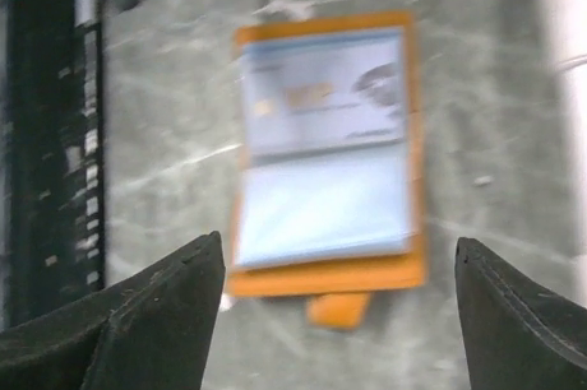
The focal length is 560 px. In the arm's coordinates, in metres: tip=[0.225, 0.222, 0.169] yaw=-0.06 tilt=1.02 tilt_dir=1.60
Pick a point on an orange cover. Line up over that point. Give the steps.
Orange cover: pixel (356, 274)
Spot straight below the gripper: (384, 255)
Gap right in the image ~ -0.014 m
Gap up in the image ~ -0.009 m
Image right, in the arm's axes = (cos(yaw), sin(yaw)) = (cos(-0.06), sin(-0.06)) = (0.998, -0.060)
Image up, in the arm's axes = (-sin(yaw), cos(yaw)) = (0.060, 0.998)
Move = gap right * image right + gap up * image up = -0.014 * (0.998, -0.060) + (-0.009) * (0.060, 0.998) = (-0.015, -0.008) m
Goal = tip + move = (0.225, 0.222) + (-0.015, -0.008) = (0.210, 0.214) m
Length of the move = sqrt((-0.015)**2 + (-0.008)**2) = 0.017 m
Lined up before the move (within 0.02 m)? 0.017 < 0.02, so yes
